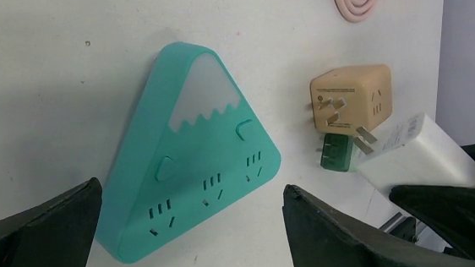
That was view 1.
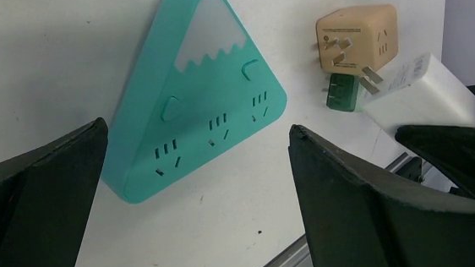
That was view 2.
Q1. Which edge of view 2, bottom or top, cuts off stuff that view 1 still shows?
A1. Top.

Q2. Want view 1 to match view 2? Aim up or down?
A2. Down.

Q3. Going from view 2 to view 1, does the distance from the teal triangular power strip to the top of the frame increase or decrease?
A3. Increase.

